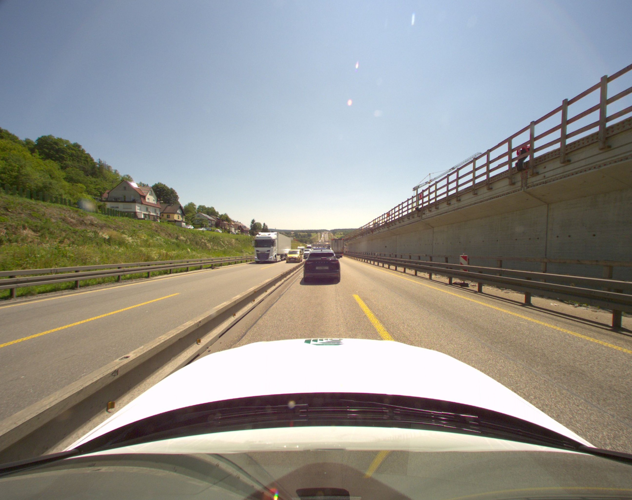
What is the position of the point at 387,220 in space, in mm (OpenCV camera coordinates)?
(8553, -3584, 30122)

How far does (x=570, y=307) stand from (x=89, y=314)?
1223 centimetres

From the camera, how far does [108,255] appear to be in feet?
49.8

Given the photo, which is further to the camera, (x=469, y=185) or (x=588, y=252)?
(x=469, y=185)

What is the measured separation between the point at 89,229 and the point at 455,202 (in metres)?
27.3

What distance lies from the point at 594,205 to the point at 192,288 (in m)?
15.1

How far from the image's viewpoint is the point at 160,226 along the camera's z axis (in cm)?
3563

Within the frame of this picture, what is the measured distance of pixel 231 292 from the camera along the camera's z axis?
8860 millimetres

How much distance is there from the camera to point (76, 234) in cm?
1830

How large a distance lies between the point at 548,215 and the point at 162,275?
20273mm

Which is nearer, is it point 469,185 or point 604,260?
point 604,260

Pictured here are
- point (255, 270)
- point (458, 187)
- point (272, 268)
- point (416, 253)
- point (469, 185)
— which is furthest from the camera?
point (416, 253)

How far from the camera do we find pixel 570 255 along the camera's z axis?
8897 mm

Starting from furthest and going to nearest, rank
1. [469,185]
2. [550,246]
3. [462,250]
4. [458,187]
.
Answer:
[462,250], [458,187], [469,185], [550,246]

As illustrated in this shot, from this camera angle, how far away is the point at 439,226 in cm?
1879

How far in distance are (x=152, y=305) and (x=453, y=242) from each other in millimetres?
17675

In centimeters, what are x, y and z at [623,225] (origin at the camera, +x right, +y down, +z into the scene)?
(942, -70, 734)

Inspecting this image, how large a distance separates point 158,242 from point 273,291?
25582 millimetres

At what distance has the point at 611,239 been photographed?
301 inches

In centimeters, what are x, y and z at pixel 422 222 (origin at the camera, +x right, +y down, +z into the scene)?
(874, -218, 2022)

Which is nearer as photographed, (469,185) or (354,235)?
(469,185)

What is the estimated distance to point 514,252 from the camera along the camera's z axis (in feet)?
37.7

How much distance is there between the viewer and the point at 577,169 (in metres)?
7.73
